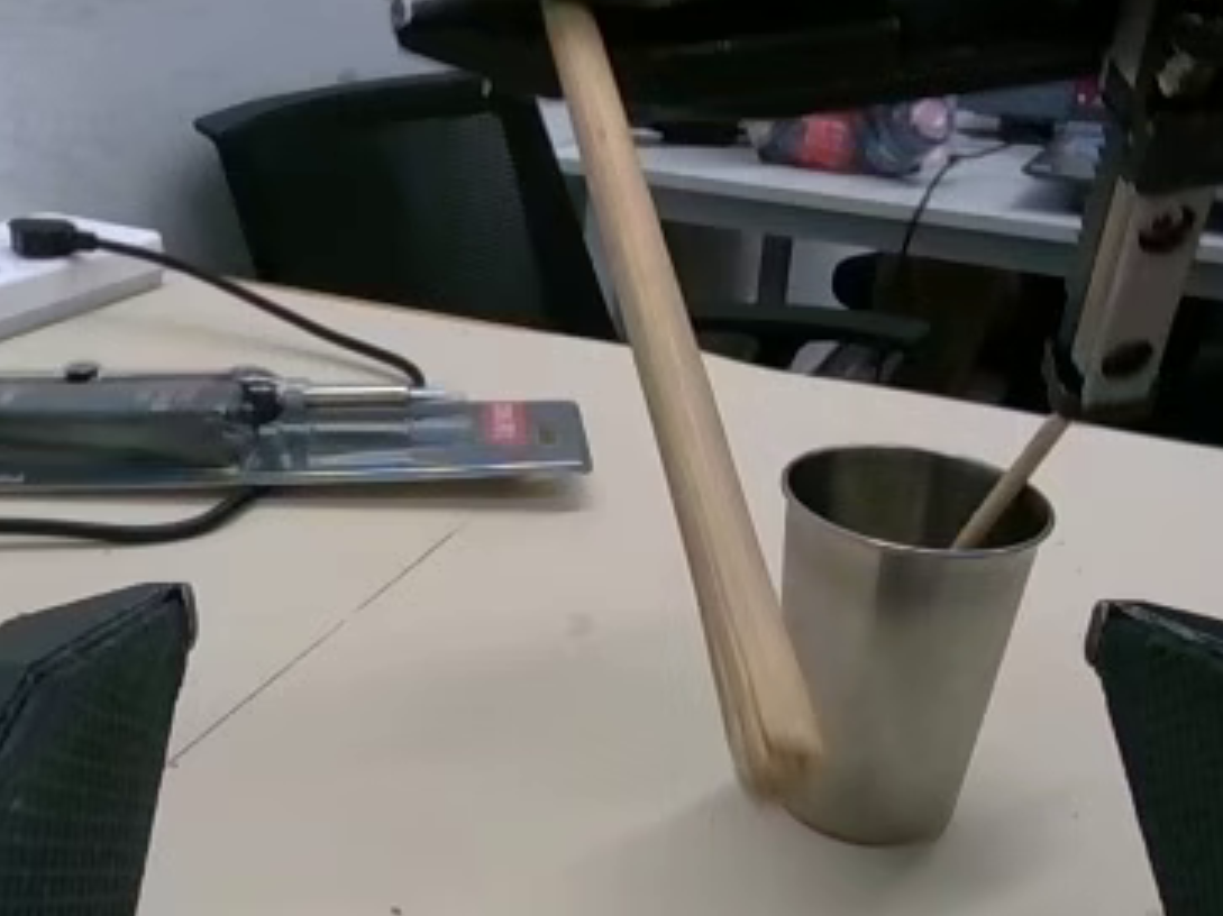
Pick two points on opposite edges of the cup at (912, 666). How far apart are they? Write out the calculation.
Physical span ~ 9.9 cm
Edge pixels: (907, 841), (919, 451)
Span in pixels = sqrt((919 - 907)**2 + (841 - 451)**2) = 390 px
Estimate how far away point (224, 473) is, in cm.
49.3
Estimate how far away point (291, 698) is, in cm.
37.8
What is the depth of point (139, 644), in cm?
9.2
